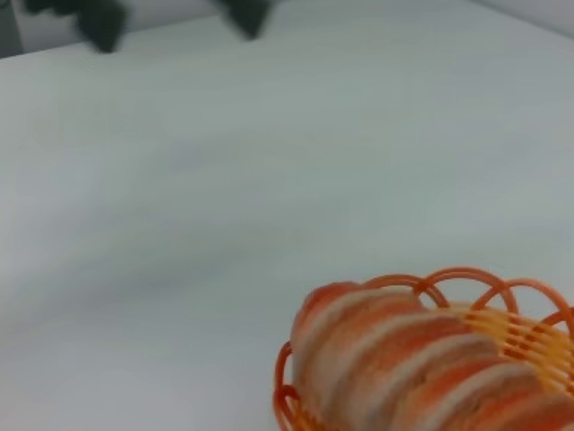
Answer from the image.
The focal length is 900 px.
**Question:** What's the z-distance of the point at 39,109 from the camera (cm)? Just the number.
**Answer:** 71.6

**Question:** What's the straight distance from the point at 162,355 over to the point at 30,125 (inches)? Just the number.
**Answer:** 13.2

